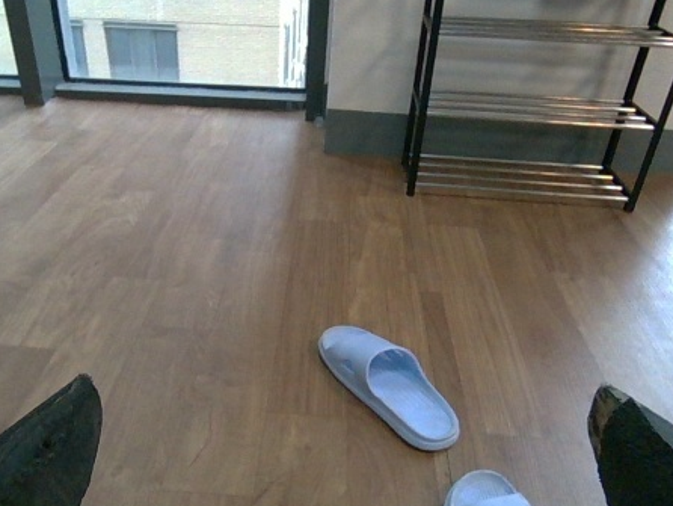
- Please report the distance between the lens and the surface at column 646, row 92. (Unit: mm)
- Around 1517 mm.
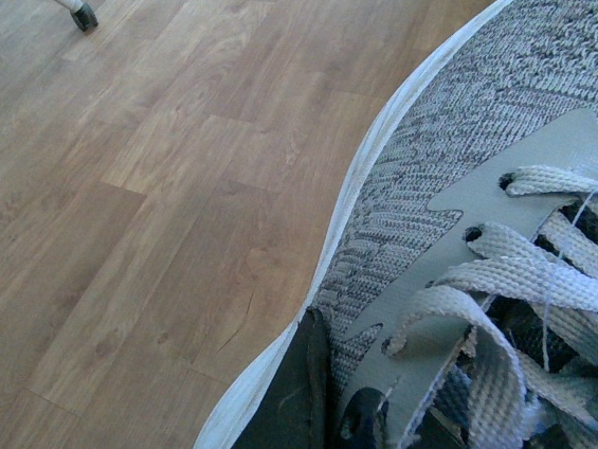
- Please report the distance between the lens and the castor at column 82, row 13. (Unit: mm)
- Around 997 mm.
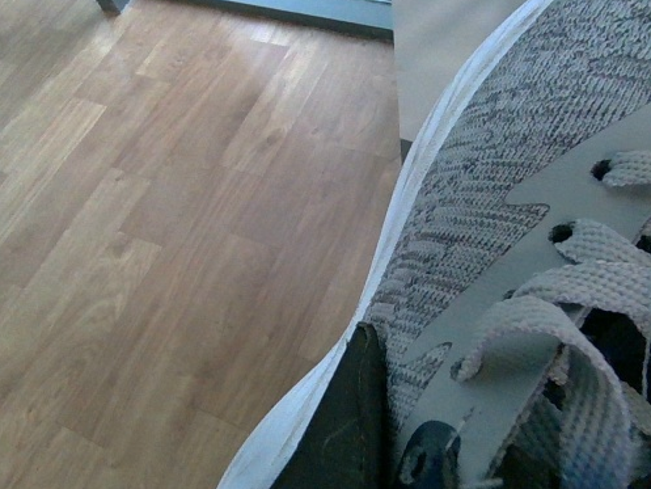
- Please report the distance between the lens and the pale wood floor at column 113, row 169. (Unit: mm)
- Around 1055 mm.
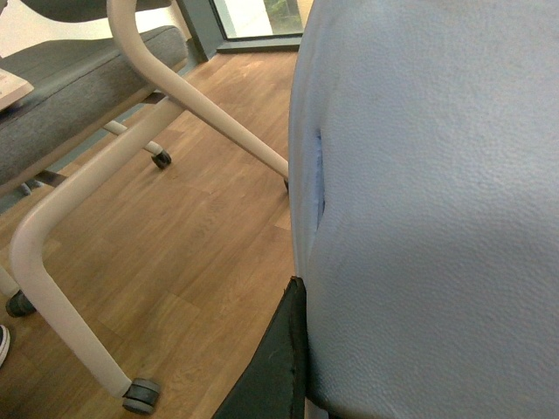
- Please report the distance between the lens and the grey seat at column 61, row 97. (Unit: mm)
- Around 454 mm.
